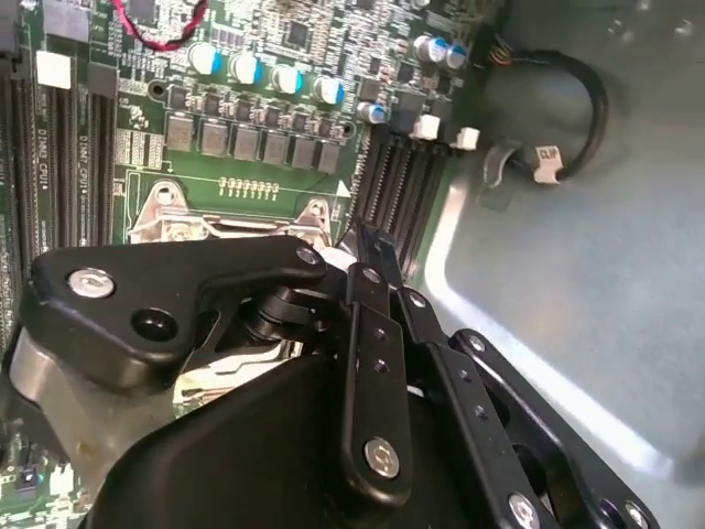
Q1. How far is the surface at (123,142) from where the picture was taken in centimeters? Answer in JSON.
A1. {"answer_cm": 13.3}

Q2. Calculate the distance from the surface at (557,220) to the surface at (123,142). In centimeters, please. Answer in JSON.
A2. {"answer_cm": 15.0}

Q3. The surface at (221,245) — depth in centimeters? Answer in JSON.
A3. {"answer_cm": 9.3}

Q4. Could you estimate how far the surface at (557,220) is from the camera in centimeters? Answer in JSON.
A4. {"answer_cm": 15.9}

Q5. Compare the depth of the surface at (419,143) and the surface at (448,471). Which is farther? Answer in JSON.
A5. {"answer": "surface at (419,143)"}

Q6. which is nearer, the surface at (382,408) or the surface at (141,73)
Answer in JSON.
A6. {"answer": "surface at (382,408)"}

